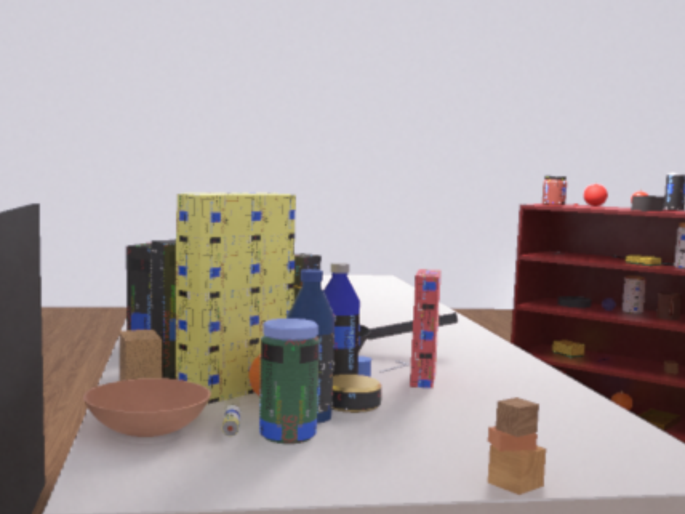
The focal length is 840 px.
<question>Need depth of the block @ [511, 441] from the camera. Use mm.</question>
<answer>897 mm</answer>
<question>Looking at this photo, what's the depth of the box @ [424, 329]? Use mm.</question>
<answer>1301 mm</answer>
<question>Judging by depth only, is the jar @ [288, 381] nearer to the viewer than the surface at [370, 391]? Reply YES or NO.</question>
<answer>YES</answer>
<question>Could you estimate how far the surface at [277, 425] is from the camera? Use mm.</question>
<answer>1016 mm</answer>
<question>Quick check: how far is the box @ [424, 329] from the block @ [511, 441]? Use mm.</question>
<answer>417 mm</answer>
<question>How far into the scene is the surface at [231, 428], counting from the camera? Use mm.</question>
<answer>1042 mm</answer>
